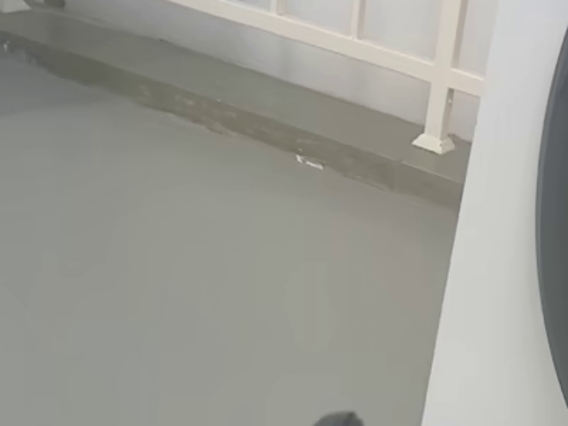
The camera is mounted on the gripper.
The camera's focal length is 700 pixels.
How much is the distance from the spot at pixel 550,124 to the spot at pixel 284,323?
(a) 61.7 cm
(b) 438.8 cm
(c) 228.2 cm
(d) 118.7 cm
(a) 61.7 cm

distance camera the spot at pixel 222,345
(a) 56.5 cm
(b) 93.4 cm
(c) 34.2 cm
(b) 93.4 cm

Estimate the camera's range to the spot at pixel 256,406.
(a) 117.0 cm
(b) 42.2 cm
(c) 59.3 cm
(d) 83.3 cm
(d) 83.3 cm

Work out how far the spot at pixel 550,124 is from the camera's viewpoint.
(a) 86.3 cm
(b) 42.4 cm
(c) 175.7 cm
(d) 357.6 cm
(b) 42.4 cm

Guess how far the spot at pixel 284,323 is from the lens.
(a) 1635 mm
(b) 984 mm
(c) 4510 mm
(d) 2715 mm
(b) 984 mm

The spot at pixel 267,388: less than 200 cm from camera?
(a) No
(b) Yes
(b) Yes

